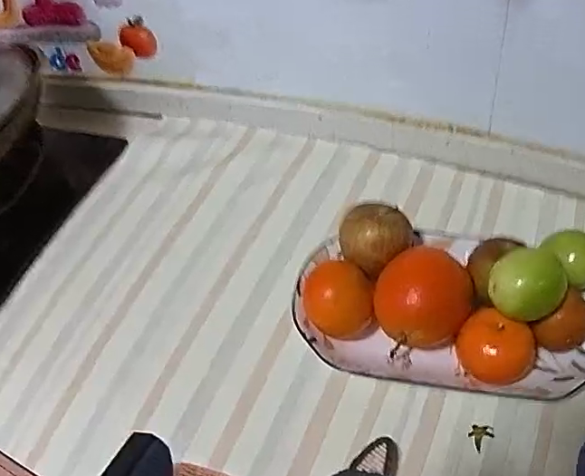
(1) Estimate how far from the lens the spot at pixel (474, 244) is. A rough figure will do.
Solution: 20 in.
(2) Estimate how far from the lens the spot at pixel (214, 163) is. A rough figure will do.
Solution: 26 in.
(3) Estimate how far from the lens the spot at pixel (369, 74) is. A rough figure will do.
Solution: 23 in.
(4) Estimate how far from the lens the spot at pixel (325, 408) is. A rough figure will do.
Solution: 17 in.
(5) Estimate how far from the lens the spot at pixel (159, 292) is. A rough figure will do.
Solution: 21 in.
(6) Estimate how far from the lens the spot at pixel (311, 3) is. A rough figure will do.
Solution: 21 in.
